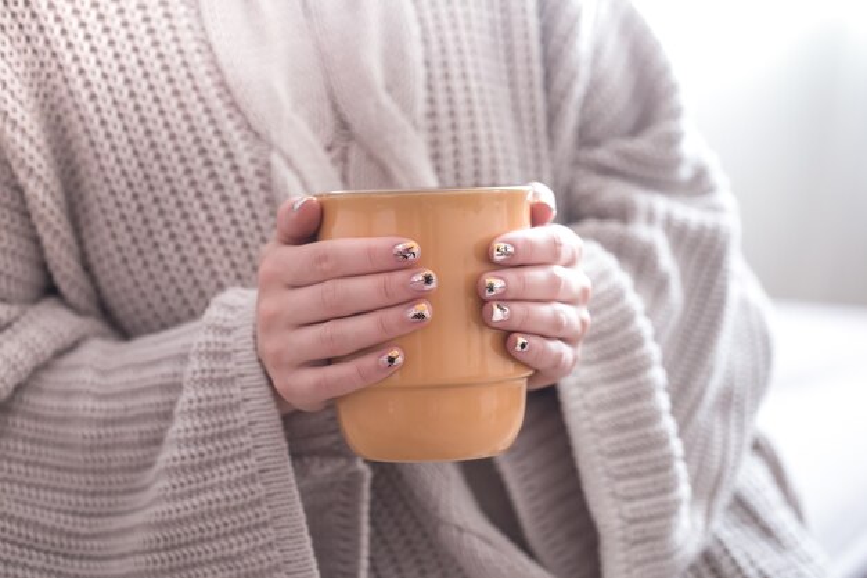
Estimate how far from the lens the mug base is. 559 mm.
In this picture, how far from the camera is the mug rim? 546 mm.
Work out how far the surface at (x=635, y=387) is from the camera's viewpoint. 737 mm.
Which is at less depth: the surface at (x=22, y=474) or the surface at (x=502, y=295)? The surface at (x=502, y=295).
